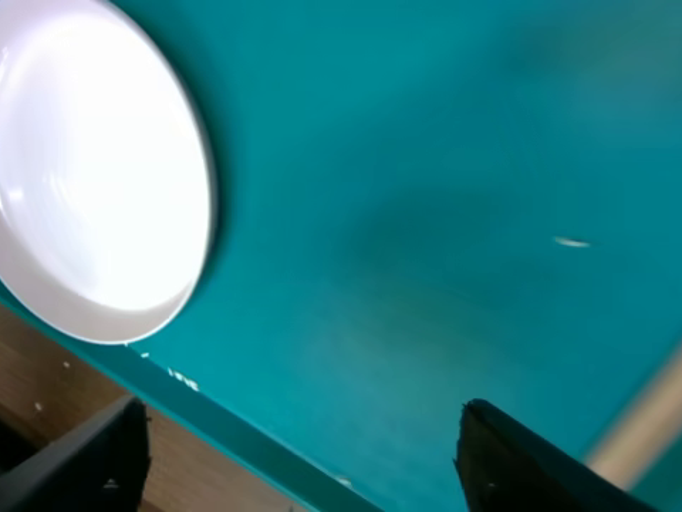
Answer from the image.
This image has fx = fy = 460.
Q1. Please say if the pale plate at (76, 154) is on the left or right of the tool.
A. left
B. right
A1. A

Q2. The pale plate at (76, 154): how far in front of the fingers, along the direction the hand points?
A. 339 mm
B. 196 mm
C. 589 mm
D. 113 mm
A2. B

